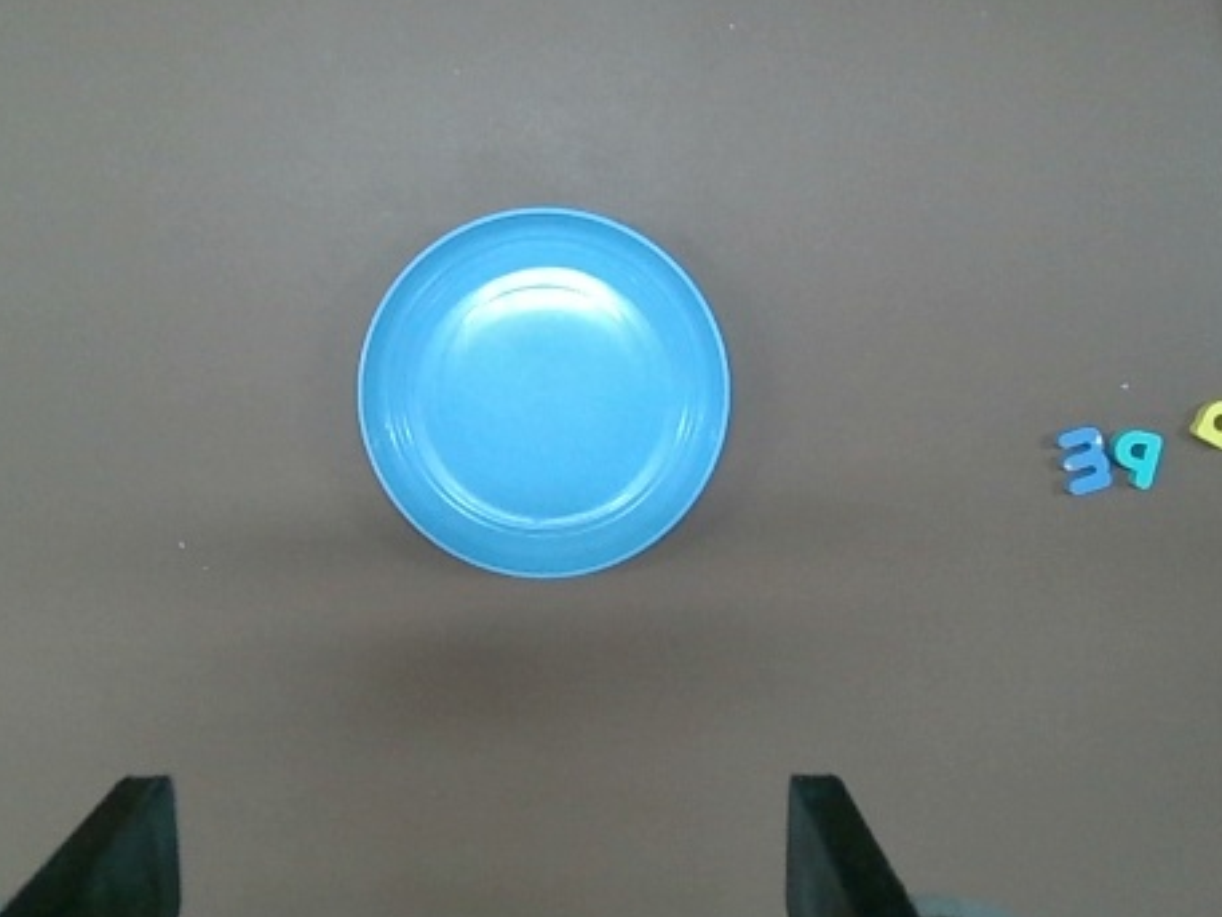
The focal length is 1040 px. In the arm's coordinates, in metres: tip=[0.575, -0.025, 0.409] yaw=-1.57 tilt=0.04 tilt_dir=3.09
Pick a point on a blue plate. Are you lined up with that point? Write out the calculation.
Blue plate: at (546, 394)
Going straight down, the gripper lands at: (534, 428)
Gap right in the image ≈ 0.007 m
Gap up in the image ≈ 0.019 m
Image right, in the arm's axes = (cos(yaw), sin(yaw)) = (cos(-1.57), sin(-1.57)) = (0.001, -1.000)
Image up, in the arm's axes = (-sin(yaw), cos(yaw)) = (1.000, 0.001)
Move = gap right * image right + gap up * image up = 0.007 * (0.001, -1.000) + 0.019 * (1.000, 0.001) = (0.019, -0.007) m
Target = tip + move = (0.575, -0.025) + (0.019, -0.007) = (0.594, -0.032) m
Length of the move = sqrt(0.019^2 + (-0.007)^2) = 0.02025 m
Lined up (within 0.02 m)? 0.02025 >= 0.02, so no
